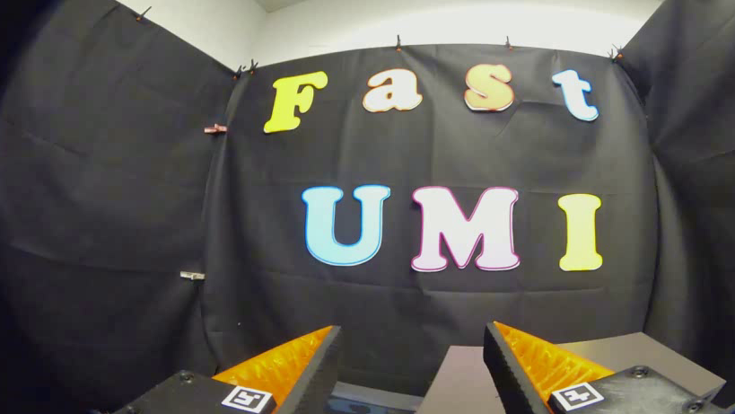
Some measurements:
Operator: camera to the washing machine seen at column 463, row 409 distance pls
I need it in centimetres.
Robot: 26.3
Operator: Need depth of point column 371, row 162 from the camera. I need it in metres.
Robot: 1.040
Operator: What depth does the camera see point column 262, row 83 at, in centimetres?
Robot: 129.4
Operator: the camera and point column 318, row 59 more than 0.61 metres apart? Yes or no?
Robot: Yes.
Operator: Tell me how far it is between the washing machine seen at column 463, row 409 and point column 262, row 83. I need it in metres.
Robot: 1.565
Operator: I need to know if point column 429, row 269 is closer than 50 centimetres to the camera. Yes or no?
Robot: No.
